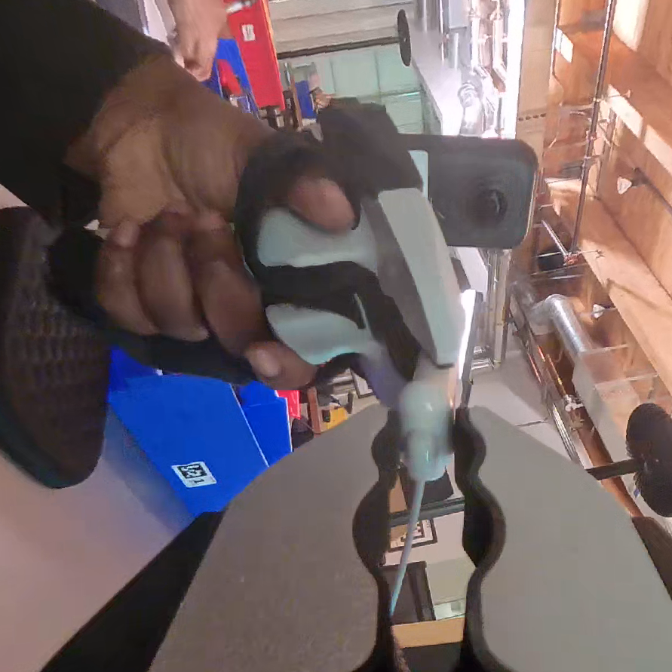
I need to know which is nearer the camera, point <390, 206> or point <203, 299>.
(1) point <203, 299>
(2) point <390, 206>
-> 2
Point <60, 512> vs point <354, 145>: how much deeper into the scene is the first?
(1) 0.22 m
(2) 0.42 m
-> 1
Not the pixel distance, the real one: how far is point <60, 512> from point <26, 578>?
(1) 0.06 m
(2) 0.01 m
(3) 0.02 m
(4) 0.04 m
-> 1
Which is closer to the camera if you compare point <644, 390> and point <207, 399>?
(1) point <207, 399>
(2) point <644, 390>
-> 1
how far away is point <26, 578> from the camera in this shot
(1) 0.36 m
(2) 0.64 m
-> 1
